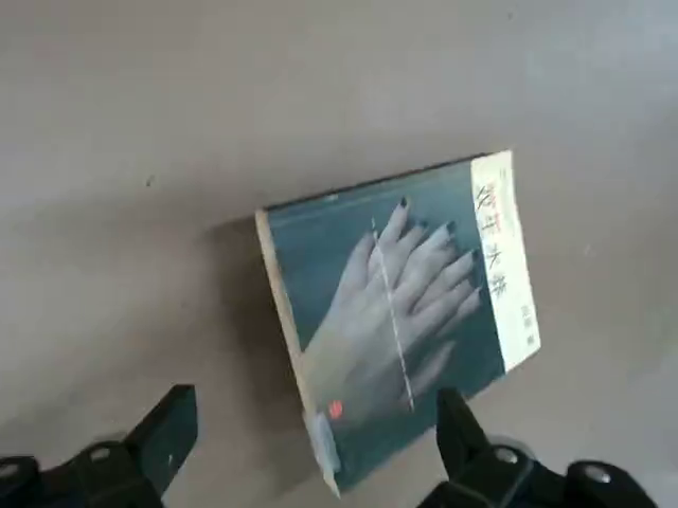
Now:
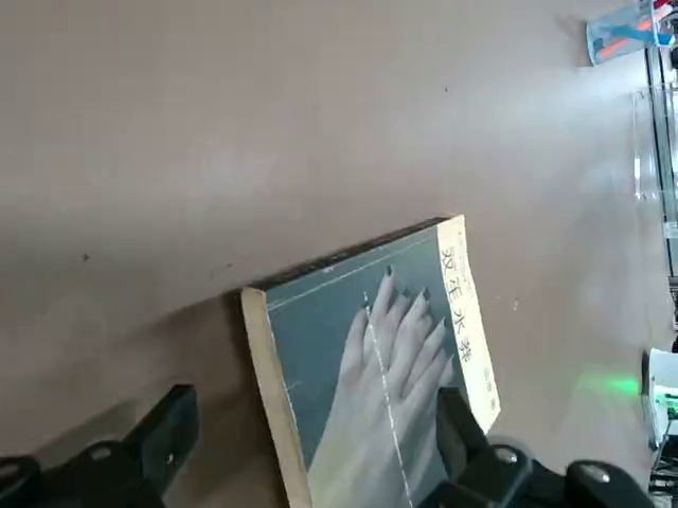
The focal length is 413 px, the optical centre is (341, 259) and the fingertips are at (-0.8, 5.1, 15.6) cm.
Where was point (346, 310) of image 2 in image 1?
[351, 232]
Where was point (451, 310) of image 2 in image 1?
[483, 245]
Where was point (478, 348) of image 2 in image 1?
[516, 284]
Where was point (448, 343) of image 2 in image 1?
[475, 275]
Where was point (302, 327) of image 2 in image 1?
[302, 242]
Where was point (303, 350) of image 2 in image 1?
[303, 261]
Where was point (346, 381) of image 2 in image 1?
[347, 291]
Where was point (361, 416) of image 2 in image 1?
[361, 322]
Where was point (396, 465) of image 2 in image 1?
[398, 370]
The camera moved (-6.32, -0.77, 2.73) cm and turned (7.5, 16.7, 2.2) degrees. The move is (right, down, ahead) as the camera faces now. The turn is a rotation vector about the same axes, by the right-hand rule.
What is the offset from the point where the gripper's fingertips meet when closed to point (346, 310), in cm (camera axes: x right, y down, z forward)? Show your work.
Match in image 1: (351, 232)
Lens distortion: small
With the camera's turn undone = (351, 232) rotated by (-7.5, -16.7, -2.2) degrees = (228, 289)
Parallax in x = 228 - 346 = -118 px
Pixels from centre = 228 - 341 = -113 px
Depth = (focal length * move right - pixels from centre * move ahead) / parallax = (413 * (-6.32) - (-113) * 2.73) / (-118) = (-2610.16 - (-308.49)) / (-118) = -2301.67 / (-118) = 19.5 cm
Right of the camera = (x - centre x) * depth / focal length = (346 - 341) * 19.5 / 413 = 0.2 cm
Down from the camera = (y - centre y) * depth / focal length = (310 - 259) * 19.5 / 413 = 2.4 cm
Offset = (right, down, depth) - fingertips = (0.2, 2.4, 19.5) - (-0.8, 5.1, 15.6) = (1.0, -2.7, 3.9) cm
Is that point where the fingertips would close? no
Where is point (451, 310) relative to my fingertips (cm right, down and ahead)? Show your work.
Match in image 1: (483, 245)
Lens distortion: small
With the camera's turn undone = (483, 245) rotated by (-7.5, -16.7, -2.2) degrees = (358, 296)
Parallax in x = 358 - 451 = -93 px
Pixels from centre = 358 - 341 = 17 px
Depth = (focal length * move right - pixels from centre * move ahead) / parallax = (413 * (-6.32) - 17 * 2.73) / (-93) = (-2610.16 - 46.41) / (-93) = -2656.57 / (-93) = 28.6 cm
Right of the camera = (x - centre x) * depth / focal length = (451 - 341) * 28.6 / 413 = 7.6 cm
Down from the camera = (y - centre y) * depth / focal length = (310 - 259) * 28.6 / 413 = 3.5 cm
Offset = (right, down, depth) - fingertips = (7.6, 3.5, 28.6) - (-0.8, 5.1, 15.6) = (8.4, -1.6, 13.0) cm
Is that point where the fingertips would close? no
